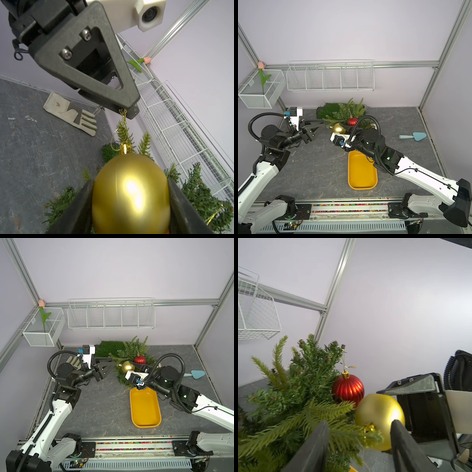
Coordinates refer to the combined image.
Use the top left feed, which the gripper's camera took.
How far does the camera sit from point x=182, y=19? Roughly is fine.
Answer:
About 64 centimeters.
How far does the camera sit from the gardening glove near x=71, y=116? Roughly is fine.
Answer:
About 64 centimeters.
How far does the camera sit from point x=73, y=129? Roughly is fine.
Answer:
About 61 centimeters.
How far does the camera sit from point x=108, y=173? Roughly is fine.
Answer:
About 8 centimeters.
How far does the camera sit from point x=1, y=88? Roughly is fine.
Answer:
About 50 centimeters.
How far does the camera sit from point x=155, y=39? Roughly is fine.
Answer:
About 69 centimeters.
